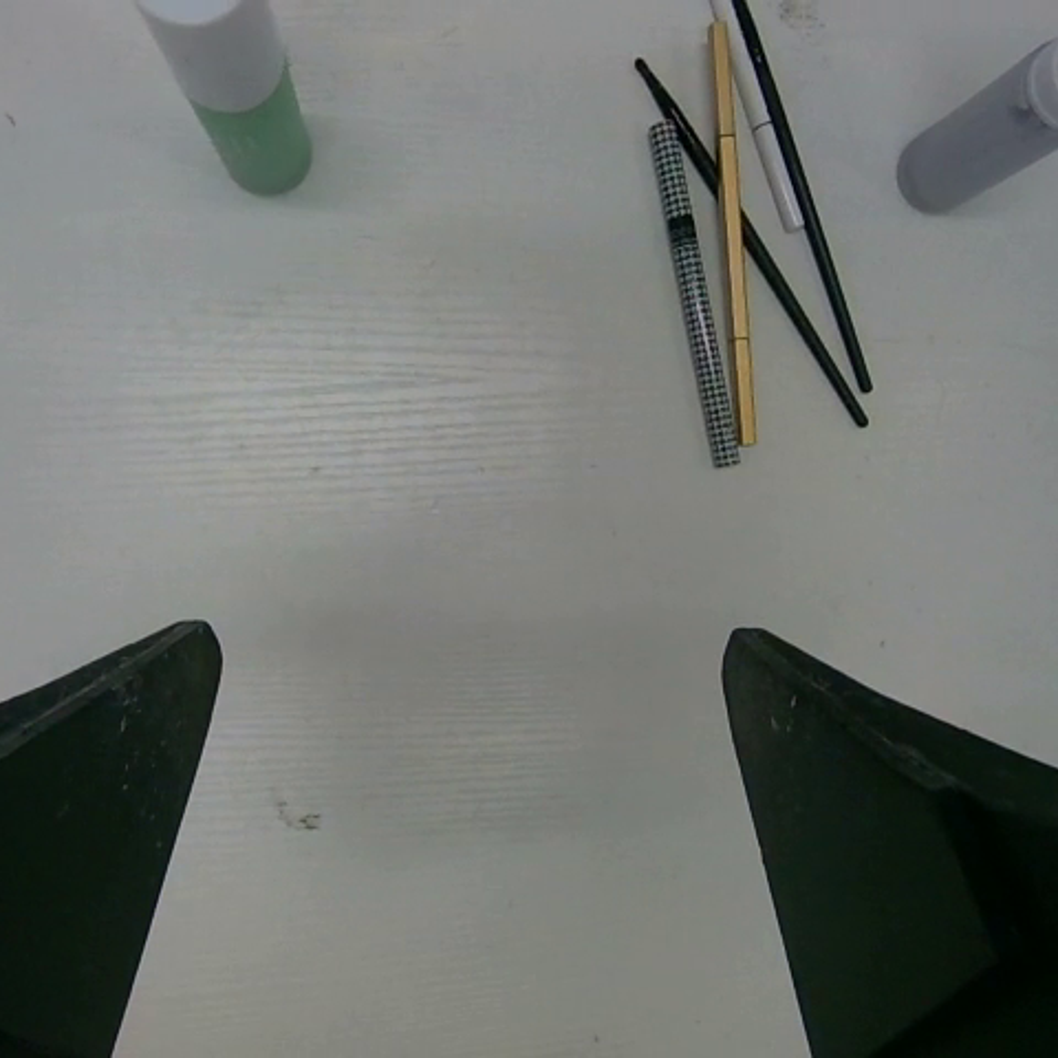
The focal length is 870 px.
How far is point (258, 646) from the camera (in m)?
0.312
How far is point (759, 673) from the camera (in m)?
0.131
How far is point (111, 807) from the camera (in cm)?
11.1
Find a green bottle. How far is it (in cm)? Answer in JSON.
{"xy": [225, 54], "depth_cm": 20.7}
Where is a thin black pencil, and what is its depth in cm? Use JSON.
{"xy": [695, 148], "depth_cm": 31.8}
